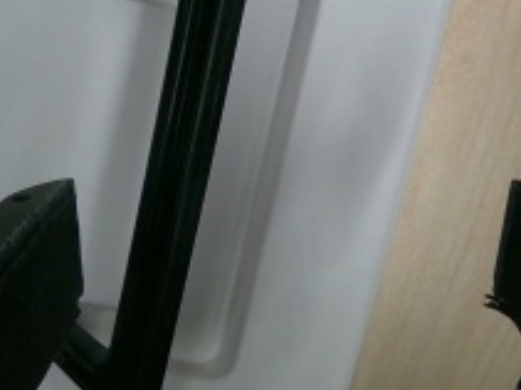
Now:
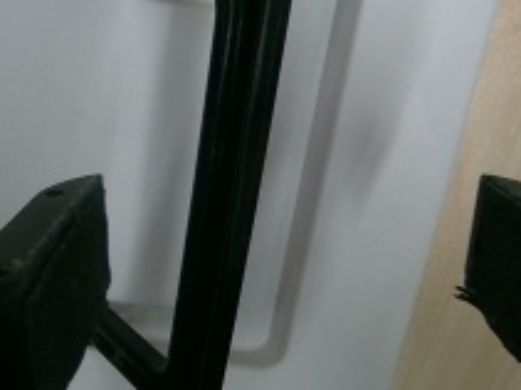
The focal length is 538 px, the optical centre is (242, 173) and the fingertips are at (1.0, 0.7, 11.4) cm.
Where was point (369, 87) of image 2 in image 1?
[322, 98]
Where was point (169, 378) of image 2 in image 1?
[109, 370]
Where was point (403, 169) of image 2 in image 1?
[358, 182]
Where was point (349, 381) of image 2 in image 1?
out of view
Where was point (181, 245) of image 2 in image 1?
[127, 247]
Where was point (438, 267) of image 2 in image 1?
[391, 288]
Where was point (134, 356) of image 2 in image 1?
[78, 351]
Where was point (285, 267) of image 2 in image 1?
[238, 275]
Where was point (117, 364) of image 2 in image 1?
[59, 360]
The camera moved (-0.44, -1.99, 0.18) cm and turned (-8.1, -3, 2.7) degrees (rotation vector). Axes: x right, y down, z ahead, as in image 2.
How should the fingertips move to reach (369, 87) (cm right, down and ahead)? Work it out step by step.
Match in image 1: (322, 98)
Lens distortion: small
Without the rotation = (322, 98) rotated by (8.1, 3, -2.7) degrees = (348, 13)
Parallax in y = 13 - 87 = -74 px
Pixels from centre = 13 - 173 = -160 px
Depth = (focal length × move down - pixels from centre × move ahead) / parallax = (538 × (-1.99) - (-160) × 0.18) / (-74) = (-1070.62 - (-28.8)) / (-74) = -1041.82 / (-74) = 14.1 cm
Right of the camera = (x - centre x) × depth / focal length = (369 - 242) × 14.1 / 538 = 3.3 cm
Down from the camera = (y - centre y) × depth / focal length = (87 - 173) × 14.1 / 538 = -2.3 cm
Offset = (right, down, depth) - fingertips = (3.3, -2.3, 14.1) - (1.0, 0.7, 11.4) = (2.3, -3.0, 2.7) cm
Between the fingers? no
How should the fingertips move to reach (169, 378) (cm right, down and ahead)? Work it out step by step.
Match in image 1: (109, 370)
Lens distortion: small
Without the rotation = (109, 370) rotated by (8.1, 3, -2.7) degrees = (150, 291)
Parallax in y = 291 - 378 = -87 px
Pixels from centre = 291 - 173 = 118 px
Depth = (focal length × move down - pixels from centre × move ahead) / parallax = (538 × (-1.99) - 118 × 0.18) / (-87) = (-1070.62 - 21.24) / (-87) = -1091.86 / (-87) = 12.6 cm
Right of the camera = (x - centre x) × depth / focal length = (169 - 242) × 12.6 / 538 = -1.7 cm
Down from the camera = (y - centre y) × depth / focal length = (378 - 173) × 12.6 / 538 = 4.8 cm
Offset = (right, down, depth) - fingertips = (-1.7, 4.8, 12.6) - (1.0, 0.7, 11.4) = (-2.7, 4.1, 1.2) cm
Between the fingers? no
